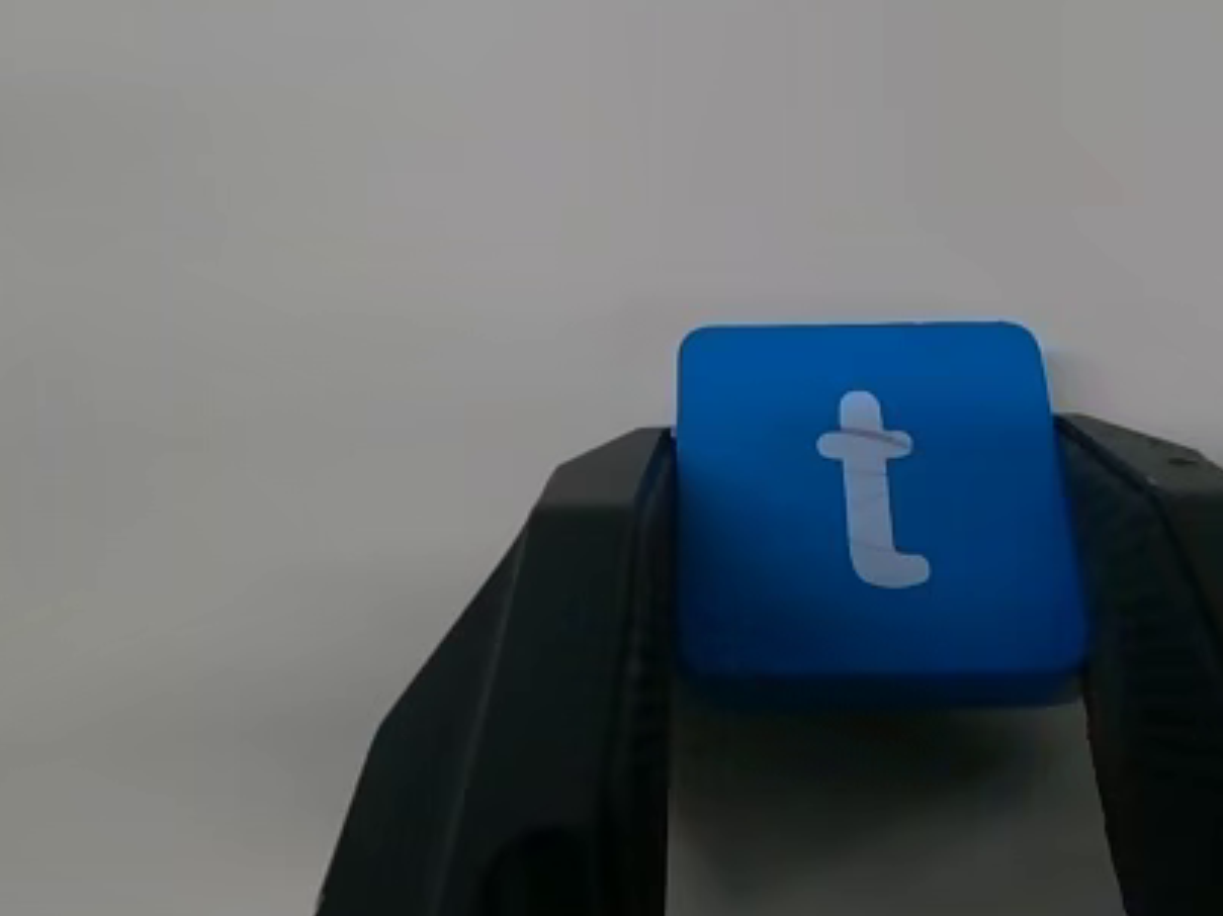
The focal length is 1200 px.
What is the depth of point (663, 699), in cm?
7.6
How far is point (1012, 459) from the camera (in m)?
0.10
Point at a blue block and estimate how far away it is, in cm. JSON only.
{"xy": [869, 508], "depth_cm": 9.3}
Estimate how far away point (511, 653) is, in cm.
6.6
